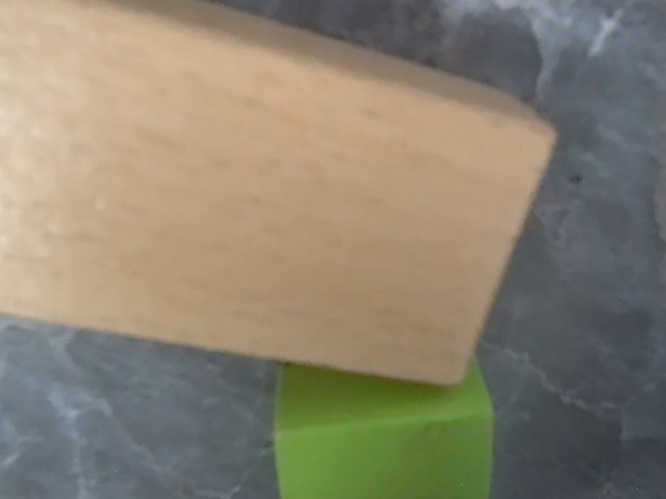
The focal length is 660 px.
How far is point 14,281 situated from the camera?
2.63 inches

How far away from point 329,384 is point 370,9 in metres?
0.040

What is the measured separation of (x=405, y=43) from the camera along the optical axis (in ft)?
0.240

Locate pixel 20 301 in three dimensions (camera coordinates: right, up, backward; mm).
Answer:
(-30, -5, -68)

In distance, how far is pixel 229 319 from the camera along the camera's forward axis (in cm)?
7.0

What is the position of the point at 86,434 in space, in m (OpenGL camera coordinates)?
(-0.033, -0.023, -0.093)

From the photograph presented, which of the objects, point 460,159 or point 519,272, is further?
point 519,272

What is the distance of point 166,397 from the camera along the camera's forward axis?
9.1 centimetres

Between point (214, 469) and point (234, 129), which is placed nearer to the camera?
point (234, 129)

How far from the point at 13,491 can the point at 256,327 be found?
4.9 cm

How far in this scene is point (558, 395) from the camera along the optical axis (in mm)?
96

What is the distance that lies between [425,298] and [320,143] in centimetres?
2.0

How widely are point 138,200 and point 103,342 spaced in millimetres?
29

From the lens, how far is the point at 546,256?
0.086m

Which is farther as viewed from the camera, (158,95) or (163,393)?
(163,393)

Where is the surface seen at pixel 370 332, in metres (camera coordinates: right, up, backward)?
(0.004, -0.008, -0.072)

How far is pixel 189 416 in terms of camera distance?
0.093 meters

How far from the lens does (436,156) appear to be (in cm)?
6.4

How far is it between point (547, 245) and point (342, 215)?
3.4 cm

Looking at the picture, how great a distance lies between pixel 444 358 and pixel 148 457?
4.6cm

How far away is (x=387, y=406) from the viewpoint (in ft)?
0.252
